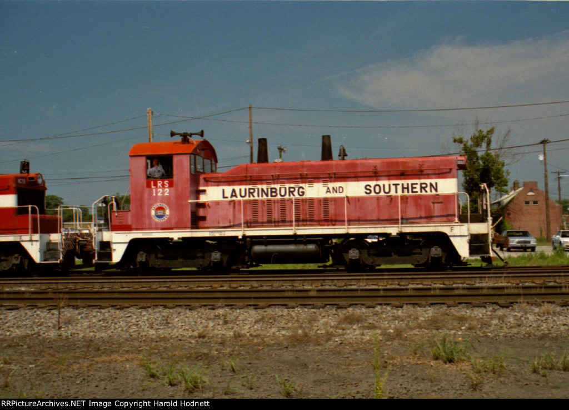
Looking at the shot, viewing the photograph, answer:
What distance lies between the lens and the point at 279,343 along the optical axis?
237 inches

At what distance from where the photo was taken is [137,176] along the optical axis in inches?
497

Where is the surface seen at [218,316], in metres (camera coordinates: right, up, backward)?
(-1.11, -1.86, -7.45)

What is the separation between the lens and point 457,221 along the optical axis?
12.0 meters

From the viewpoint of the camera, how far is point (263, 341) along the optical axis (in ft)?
20.0

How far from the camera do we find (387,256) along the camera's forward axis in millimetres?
12102

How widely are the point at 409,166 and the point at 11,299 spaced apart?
33.2ft

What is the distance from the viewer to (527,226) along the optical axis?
59938 mm

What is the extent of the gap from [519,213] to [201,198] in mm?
58719

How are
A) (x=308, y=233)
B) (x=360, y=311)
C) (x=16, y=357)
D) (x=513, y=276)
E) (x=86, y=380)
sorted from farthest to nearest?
(x=308, y=233) → (x=513, y=276) → (x=360, y=311) → (x=16, y=357) → (x=86, y=380)

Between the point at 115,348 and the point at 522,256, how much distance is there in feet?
53.4

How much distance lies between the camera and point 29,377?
4938mm

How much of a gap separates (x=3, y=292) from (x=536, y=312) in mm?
10126

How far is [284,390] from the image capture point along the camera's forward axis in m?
4.27

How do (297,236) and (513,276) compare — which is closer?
(513,276)

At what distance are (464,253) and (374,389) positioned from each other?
822cm

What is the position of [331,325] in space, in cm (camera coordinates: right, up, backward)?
(71, -183, -674)

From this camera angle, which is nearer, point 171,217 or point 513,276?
point 513,276

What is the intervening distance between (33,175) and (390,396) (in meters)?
14.1

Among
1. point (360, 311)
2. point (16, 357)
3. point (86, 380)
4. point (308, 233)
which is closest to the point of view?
point (86, 380)

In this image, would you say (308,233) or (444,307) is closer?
(444,307)

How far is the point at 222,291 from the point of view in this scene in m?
8.95

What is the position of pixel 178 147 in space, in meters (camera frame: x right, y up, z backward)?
(-2.99, 1.63, -12.59)
